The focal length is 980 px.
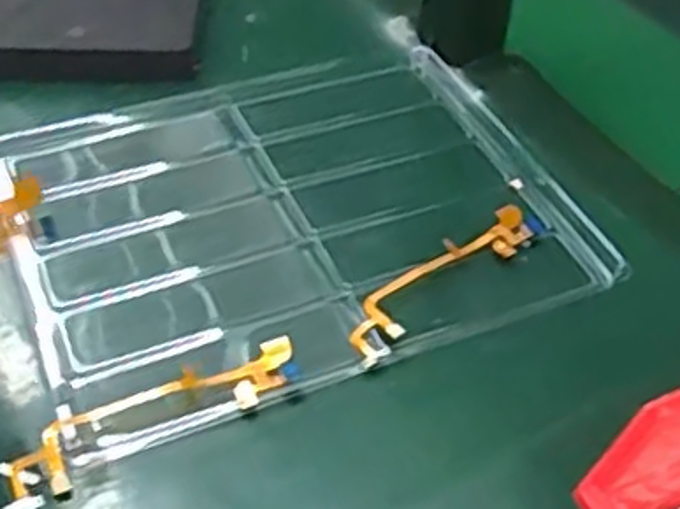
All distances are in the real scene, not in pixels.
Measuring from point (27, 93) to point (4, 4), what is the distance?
0.297 ft

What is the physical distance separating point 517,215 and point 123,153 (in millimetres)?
219

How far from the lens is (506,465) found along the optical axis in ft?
1.333

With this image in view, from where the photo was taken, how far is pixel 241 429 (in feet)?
1.368

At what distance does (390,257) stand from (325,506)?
141 mm

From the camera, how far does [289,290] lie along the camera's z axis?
1.541 feet

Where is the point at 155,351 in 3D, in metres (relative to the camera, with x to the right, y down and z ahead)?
(-0.082, 0.043, 0.441)

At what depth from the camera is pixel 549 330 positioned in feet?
1.504

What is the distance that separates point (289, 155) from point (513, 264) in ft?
0.470

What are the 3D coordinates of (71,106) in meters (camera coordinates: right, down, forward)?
(-0.155, -0.086, 0.569)

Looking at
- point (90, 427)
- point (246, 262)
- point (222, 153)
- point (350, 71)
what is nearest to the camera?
point (90, 427)

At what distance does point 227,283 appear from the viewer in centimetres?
47.3

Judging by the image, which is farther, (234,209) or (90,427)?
(234,209)

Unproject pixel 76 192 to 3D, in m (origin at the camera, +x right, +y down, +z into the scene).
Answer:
(-0.139, -0.033, 0.524)

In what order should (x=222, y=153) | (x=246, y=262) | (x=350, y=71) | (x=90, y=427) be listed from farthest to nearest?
(x=350, y=71) → (x=222, y=153) → (x=246, y=262) → (x=90, y=427)

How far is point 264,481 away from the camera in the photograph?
0.400 meters

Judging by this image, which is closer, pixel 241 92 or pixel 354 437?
pixel 354 437

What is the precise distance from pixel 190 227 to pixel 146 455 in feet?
0.447

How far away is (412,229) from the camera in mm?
504

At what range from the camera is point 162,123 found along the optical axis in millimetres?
564

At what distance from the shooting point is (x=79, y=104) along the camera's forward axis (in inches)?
22.49

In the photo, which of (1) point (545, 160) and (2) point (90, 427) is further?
(1) point (545, 160)

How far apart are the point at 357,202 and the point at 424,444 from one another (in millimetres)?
154
